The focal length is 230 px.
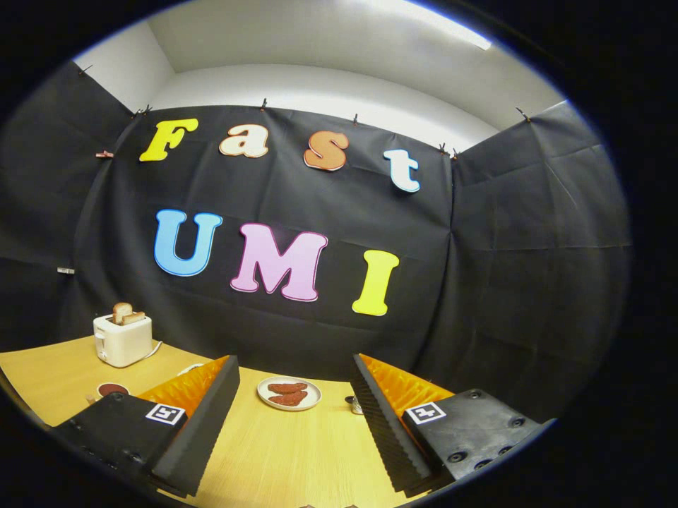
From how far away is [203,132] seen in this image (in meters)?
0.87

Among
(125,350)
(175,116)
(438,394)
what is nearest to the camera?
(438,394)

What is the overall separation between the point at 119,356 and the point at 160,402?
26.83 inches

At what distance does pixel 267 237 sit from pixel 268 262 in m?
0.12

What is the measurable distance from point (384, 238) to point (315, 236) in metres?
0.29

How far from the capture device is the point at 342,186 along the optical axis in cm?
95.8

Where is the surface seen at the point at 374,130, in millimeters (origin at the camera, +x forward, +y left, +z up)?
(1043, -216, 738)

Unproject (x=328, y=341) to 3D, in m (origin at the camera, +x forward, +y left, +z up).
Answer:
(0.862, 0.034, -0.397)

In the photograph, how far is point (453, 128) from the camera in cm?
125.8

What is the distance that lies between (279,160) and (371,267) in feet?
2.17

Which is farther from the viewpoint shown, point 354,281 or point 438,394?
point 354,281

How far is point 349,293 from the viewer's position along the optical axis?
90.3 cm

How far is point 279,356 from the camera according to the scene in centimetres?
81.8

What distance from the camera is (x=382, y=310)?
920 mm

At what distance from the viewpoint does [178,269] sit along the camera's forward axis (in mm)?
784

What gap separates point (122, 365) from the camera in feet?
1.23

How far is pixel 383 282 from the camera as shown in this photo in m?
0.93

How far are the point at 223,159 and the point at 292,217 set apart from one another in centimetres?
46.3

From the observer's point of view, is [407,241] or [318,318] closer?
[318,318]

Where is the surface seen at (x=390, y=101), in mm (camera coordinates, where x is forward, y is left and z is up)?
(1192, -398, 1151)

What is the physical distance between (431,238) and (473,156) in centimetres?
59.8

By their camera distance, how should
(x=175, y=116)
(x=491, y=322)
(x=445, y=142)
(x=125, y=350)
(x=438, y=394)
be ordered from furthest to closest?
(x=445, y=142) > (x=175, y=116) > (x=491, y=322) > (x=125, y=350) > (x=438, y=394)
